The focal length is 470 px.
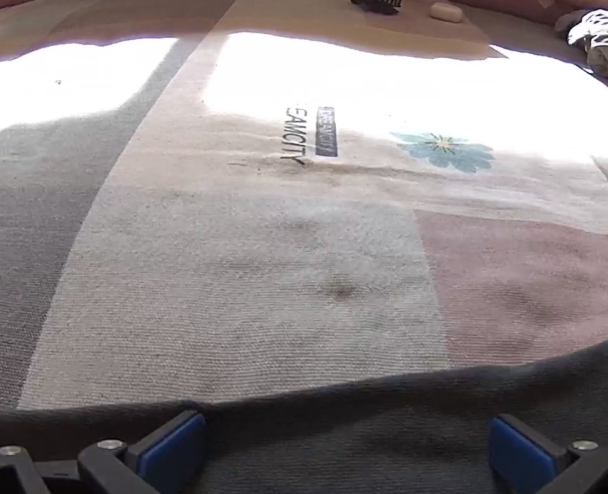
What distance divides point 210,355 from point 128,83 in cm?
28.1

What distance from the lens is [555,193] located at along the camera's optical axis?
0.924 feet

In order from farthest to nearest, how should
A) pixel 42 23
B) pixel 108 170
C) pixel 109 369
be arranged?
pixel 42 23 > pixel 108 170 > pixel 109 369

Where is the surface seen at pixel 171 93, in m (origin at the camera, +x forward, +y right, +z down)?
(0.339, -0.104, -0.121)

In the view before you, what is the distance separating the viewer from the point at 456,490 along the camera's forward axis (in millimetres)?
127

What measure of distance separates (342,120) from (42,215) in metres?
0.208

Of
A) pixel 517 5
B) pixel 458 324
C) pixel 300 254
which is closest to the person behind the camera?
pixel 458 324

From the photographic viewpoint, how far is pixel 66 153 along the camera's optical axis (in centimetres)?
27.5

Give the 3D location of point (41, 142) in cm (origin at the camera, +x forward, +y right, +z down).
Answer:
(28.7, -18.6, -7.9)

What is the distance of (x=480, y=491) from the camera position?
0.126 m

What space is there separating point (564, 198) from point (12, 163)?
14.73 inches

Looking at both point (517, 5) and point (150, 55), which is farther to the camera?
point (517, 5)

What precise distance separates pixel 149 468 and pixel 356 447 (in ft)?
0.222

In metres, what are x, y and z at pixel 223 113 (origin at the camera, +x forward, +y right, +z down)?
(0.317, -0.058, -0.095)

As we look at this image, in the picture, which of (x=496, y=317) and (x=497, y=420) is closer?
(x=497, y=420)

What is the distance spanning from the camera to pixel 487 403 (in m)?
0.148

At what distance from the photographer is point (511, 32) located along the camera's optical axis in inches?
23.73

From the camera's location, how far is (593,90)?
0.460m

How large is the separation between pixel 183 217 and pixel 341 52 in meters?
0.286

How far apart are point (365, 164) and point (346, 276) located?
0.327 ft

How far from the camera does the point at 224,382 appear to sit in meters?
0.164

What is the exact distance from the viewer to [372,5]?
58.2 centimetres

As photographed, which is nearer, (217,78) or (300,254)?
(300,254)
